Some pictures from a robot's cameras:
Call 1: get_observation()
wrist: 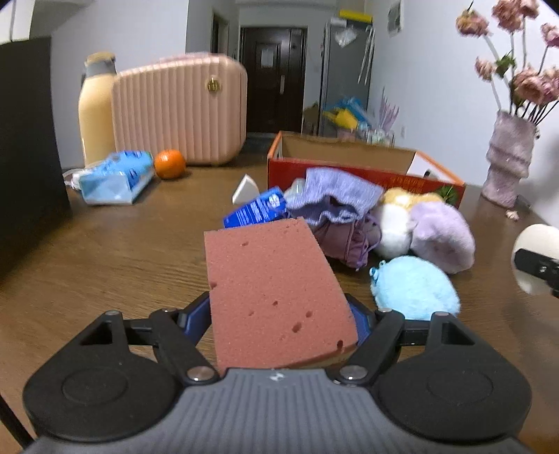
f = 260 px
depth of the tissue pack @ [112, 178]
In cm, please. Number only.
35.6
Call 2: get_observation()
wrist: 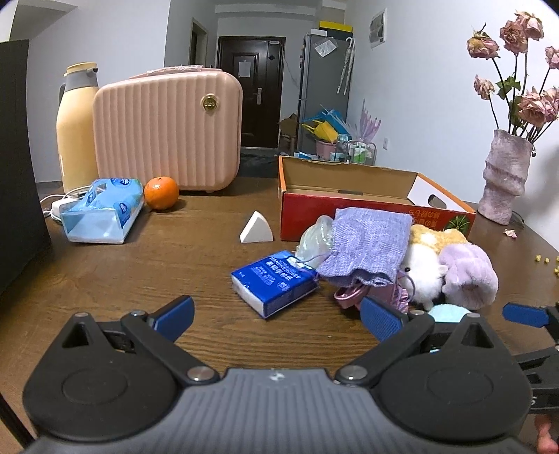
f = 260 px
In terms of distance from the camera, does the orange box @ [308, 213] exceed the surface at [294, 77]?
no
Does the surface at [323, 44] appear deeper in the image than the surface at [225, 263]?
yes
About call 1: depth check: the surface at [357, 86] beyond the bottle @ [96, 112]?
yes
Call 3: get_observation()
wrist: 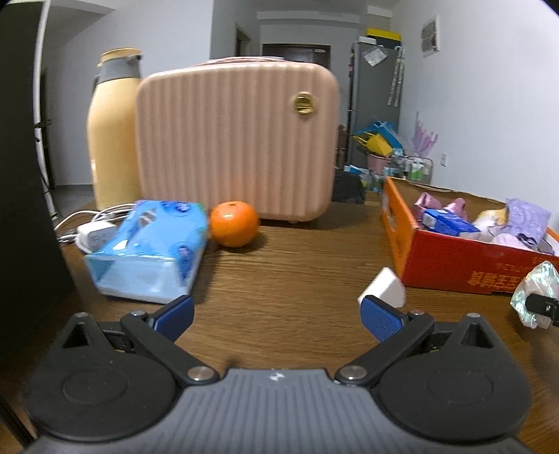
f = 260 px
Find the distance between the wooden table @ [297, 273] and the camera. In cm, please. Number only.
29.4
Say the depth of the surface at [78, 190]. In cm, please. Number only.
291.9
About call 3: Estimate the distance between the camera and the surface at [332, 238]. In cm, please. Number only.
37.1
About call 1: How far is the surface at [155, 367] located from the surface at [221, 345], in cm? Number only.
5.2
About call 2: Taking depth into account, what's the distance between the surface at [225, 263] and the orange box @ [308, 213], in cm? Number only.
12.4
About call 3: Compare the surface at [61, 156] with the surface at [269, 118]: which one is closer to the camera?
surface at [269, 118]
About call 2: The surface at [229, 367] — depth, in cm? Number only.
18.8
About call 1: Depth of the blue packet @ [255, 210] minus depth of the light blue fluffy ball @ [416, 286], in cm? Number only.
9.0
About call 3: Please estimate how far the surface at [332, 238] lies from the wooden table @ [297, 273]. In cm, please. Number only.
10.2
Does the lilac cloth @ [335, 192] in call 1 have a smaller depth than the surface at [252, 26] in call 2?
yes
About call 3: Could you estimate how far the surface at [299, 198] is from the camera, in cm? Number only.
36.8
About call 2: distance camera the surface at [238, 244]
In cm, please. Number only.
35.3
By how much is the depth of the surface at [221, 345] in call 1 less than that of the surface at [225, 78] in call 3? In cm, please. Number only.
19.2
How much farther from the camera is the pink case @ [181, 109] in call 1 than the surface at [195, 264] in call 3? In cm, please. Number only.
20.9
